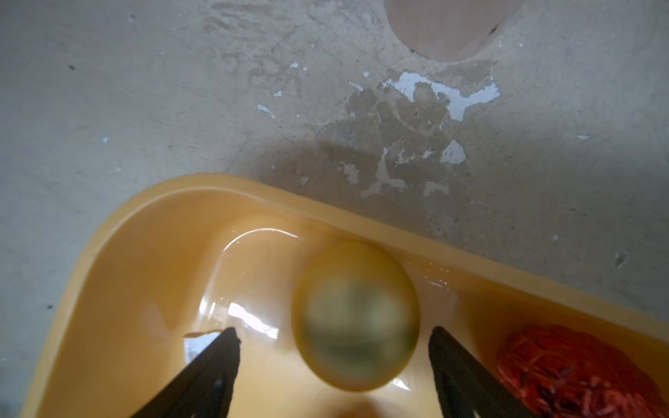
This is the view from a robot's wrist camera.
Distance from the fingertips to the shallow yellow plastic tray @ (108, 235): 8.9 cm.
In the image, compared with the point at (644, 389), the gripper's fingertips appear higher.
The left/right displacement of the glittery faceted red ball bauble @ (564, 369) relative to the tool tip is 9.2 cm to the right.
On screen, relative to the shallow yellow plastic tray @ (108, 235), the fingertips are lower.
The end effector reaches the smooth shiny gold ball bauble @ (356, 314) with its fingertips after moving 0.8 cm to the right, 1.2 cm up and 0.2 cm forward.
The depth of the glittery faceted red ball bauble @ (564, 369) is 9.4 cm.
